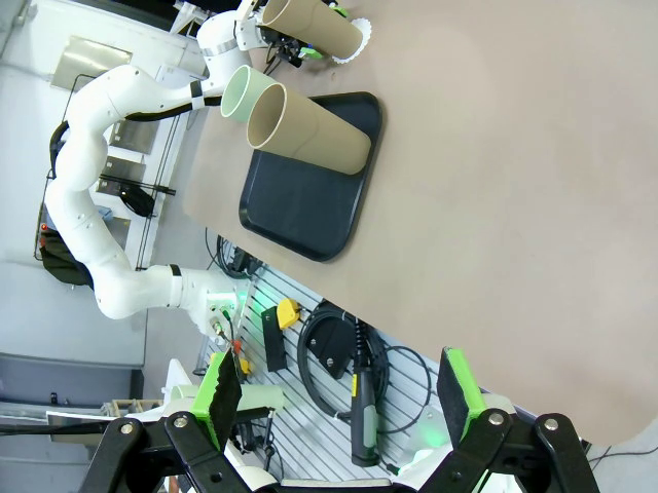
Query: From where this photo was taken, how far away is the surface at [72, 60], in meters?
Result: Around 2.852 m
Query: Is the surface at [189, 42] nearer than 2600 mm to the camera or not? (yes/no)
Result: No
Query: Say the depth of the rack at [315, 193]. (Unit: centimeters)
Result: Around 58.7 cm
